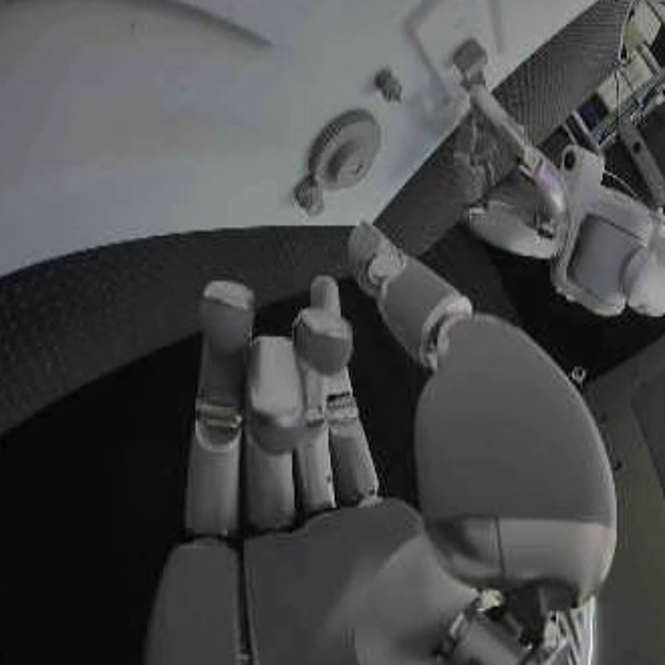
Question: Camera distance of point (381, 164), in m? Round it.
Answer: 0.25 m.

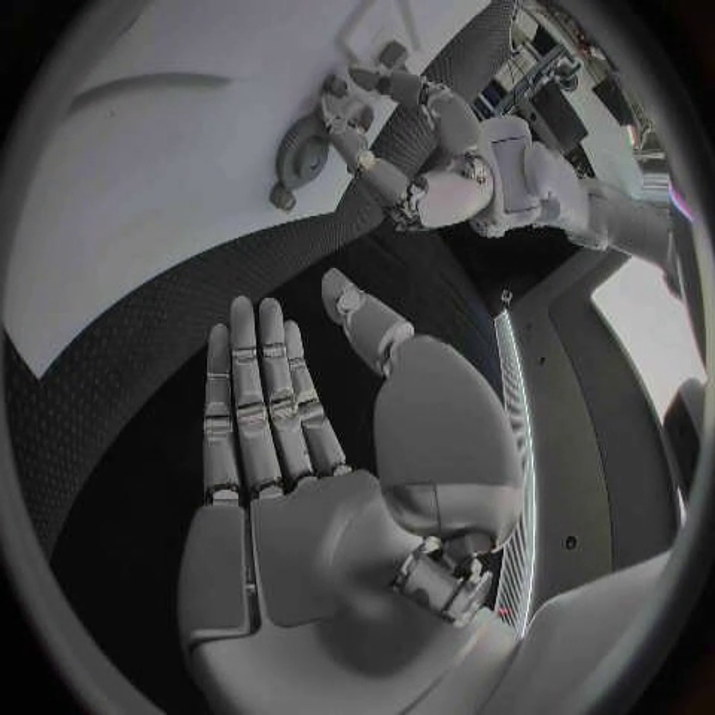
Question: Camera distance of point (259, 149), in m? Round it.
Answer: 0.11 m.

